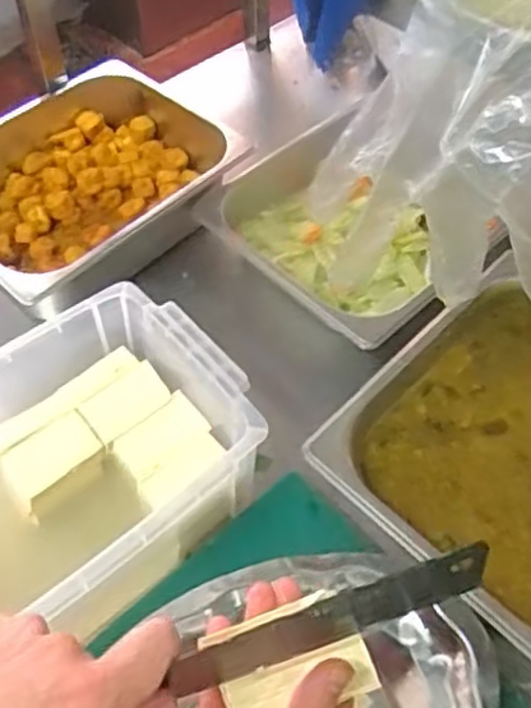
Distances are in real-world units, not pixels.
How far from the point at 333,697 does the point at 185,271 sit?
1.996ft

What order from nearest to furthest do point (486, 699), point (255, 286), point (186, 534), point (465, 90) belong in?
point (465, 90)
point (486, 699)
point (186, 534)
point (255, 286)

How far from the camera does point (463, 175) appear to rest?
0.43 metres

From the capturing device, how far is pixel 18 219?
37.23 inches

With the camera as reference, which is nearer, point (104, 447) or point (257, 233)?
point (104, 447)

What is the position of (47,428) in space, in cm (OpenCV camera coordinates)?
(-20.3, 6.7, 72.2)

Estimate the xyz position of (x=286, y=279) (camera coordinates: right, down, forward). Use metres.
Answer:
(0.022, -0.082, 0.825)

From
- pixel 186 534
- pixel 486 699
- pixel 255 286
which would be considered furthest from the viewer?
pixel 255 286

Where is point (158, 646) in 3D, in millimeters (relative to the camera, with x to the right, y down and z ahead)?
(-48, 127, 364)

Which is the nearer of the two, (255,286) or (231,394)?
(231,394)

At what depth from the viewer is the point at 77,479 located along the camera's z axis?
0.72m

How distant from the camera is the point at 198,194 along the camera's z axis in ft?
2.92

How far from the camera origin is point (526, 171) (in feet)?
1.33

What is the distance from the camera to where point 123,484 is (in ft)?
2.30

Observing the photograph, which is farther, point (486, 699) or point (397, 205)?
point (486, 699)

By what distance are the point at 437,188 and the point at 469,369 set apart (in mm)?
402

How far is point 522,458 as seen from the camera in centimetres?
75.1

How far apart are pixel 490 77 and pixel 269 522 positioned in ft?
1.43

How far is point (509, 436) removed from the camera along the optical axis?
765mm

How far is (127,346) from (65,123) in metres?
0.42

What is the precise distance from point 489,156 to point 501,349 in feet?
1.44

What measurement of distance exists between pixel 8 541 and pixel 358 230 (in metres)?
0.43

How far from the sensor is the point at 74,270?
0.77 m
